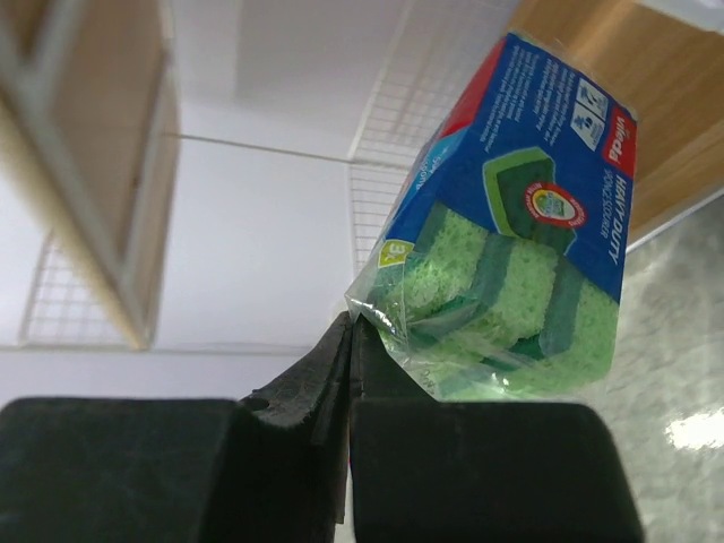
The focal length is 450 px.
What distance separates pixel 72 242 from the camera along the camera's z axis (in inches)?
6.75

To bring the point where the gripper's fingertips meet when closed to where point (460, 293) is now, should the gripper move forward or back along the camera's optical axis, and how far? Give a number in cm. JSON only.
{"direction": "back", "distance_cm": 2.8}

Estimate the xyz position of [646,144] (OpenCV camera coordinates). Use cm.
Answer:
(12.6, -5.7, 20.1)

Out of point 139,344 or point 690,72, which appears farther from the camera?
point 139,344

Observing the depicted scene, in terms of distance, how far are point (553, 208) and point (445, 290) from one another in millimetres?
51

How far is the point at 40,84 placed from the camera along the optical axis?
12.6cm

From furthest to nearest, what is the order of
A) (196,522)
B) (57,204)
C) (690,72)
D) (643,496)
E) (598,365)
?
(643,496)
(690,72)
(57,204)
(598,365)
(196,522)

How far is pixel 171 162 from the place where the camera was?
0.356 m

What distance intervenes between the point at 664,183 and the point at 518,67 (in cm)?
9.0

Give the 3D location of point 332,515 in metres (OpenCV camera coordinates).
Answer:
(-0.006, 0.040, 0.071)

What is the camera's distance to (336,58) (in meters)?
0.354

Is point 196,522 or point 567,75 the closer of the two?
point 196,522

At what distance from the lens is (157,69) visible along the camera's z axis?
0.951 feet

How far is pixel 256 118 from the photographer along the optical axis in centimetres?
40.4

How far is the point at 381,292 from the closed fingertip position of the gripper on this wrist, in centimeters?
2.8

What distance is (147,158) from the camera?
0.268m

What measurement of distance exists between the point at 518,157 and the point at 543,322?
55 mm

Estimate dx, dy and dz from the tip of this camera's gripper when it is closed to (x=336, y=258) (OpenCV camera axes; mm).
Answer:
(-25, -28, 247)

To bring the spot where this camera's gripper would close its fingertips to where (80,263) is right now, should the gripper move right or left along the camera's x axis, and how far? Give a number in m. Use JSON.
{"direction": "left", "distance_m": 0.117}

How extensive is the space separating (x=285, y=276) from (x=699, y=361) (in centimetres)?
28.6

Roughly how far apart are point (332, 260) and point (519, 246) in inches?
10.73

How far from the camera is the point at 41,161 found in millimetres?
132

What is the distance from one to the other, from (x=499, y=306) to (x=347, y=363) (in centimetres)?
4.8

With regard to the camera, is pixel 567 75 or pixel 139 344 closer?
pixel 567 75

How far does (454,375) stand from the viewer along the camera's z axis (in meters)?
0.135

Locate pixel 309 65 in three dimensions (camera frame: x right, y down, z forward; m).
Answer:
(-0.050, -0.166, 0.360)

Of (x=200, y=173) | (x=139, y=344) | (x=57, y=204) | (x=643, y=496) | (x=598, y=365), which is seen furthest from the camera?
(x=200, y=173)
